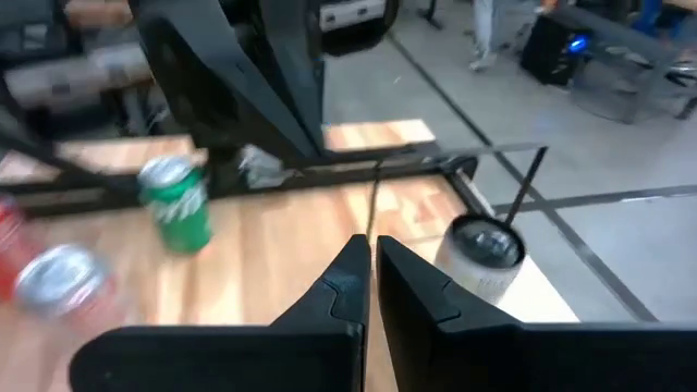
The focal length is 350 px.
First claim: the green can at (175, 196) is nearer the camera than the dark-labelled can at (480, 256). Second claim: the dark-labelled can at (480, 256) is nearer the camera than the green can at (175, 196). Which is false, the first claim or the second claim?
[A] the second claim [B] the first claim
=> [B] the first claim
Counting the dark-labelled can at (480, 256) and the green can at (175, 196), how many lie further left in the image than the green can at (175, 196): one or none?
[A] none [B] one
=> [A] none
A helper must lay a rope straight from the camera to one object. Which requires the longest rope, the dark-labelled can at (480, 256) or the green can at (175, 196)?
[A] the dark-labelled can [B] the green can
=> [B] the green can
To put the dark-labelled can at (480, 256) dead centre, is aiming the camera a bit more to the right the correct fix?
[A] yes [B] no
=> [A] yes
